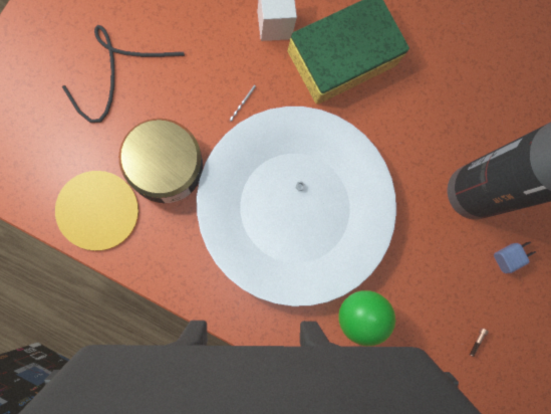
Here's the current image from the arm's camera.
**Question:** Compute the distance along the gripper's forward axis from the finger tips to the ball at (x=366, y=318). I need it in centimetres. Use a full sentence.
**Answer:** Projected onto the approach axis, the distance from the fingertips to the ball at (x=366, y=318) comes to 19.6 centimeters.

**Question:** Robot: what's my move to the drill bit at (x=243, y=101) in my own frame, on all axes? I need it in centimetres. Use a full sentence.
**Answer:** In the tool frame, the drill bit at (x=243, y=101) is offset from the fingertips by 1.3 centimeters left, 13.6 centimeters up and 31.6 centimeters forward.

**Question:** how far to the sponge at (x=347, y=47) from the fingertips
I need it in centimetres. Use a full sentence.
**Answer:** Right now, the sponge at (x=347, y=47) is 38.1 centimeters from the gripper tips.

**Question:** how far ahead along the gripper direction is the plate at (x=291, y=223)
I need it in centimetres. Use a full sentence.
**Answer:** Depth-wise, along the approach, the plate at (x=291, y=223) lies in front of the fingers by 27.4 centimeters.

**Question:** how far do I still have to push forward to be even with the coaster at (x=96, y=210)
I need it in centimetres. Use a full sentence.
**Answer:** Looking down the gripper's axis, the fingertips are behind the coaster at (x=96, y=210) by 26.5 centimeters.

**Question:** Work out whether, in its camera frame, the gripper shifts up or down to point straight at the bottle at (x=541, y=166). Use a full sentence.
**Answer:** In the camera picture, the jaws need to travel toward the bottle at (x=541, y=166) by going up.

